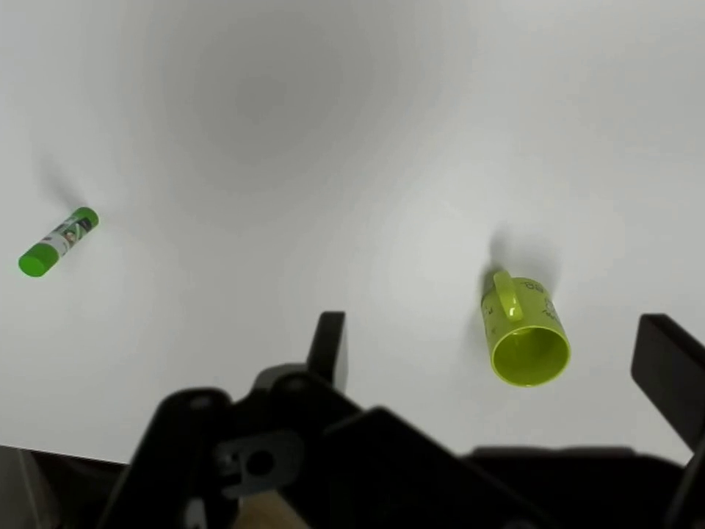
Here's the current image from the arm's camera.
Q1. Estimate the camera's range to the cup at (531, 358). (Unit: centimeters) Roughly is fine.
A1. approximately 61 centimeters

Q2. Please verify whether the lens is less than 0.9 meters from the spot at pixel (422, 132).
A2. yep

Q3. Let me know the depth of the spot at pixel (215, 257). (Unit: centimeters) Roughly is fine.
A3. approximately 65 centimeters

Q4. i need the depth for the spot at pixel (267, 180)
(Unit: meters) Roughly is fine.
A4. approximately 0.59 meters

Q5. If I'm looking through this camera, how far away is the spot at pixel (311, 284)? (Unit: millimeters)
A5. approximately 657 millimeters

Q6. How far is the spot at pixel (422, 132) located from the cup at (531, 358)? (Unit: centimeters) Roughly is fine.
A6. approximately 29 centimeters

